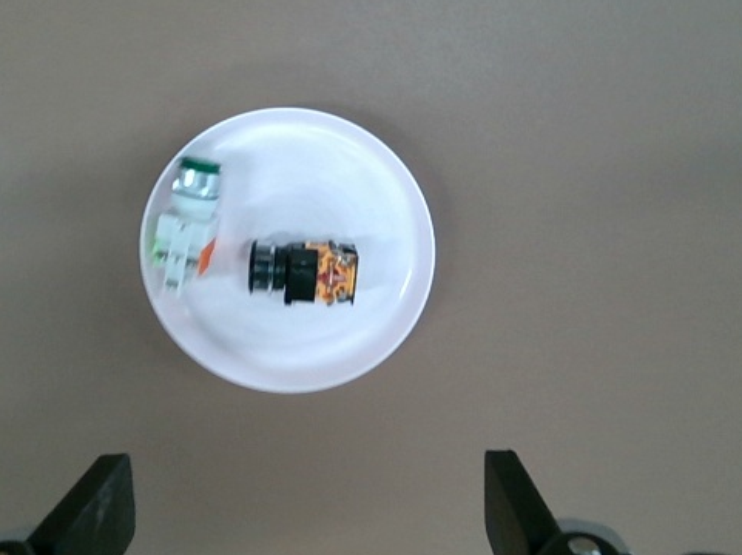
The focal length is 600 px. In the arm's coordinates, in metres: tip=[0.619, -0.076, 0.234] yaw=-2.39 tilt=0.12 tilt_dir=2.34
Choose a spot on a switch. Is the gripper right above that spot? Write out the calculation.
Switch: at (306, 273)
Where the gripper would land: (325, 264)
Gap right in the picture ≈ -0.012 m
Gap up in the picture ≈ -0.005 m
Picture right, in the arm's axes = (cos(yaw), sin(yaw)) = (cos(-2.39), sin(-2.39)) = (-0.731, -0.683)
Picture up, in the arm's axes = (-sin(yaw), cos(yaw)) = (0.683, -0.731)
Move = gap right * picture right + gap up * picture up = -0.012 * (-0.731, -0.683) + (-0.005) * (0.683, -0.731) = (0.005, 0.012) m
Target = tip + move = (0.619, -0.076) + (0.005, 0.012) = (0.624, -0.064) m
Distance to move = sqrt(0.005^2 + 0.012^2) = 0.013 m
Lined up (within 0.02 m)? 0.013 < 0.02, so yes
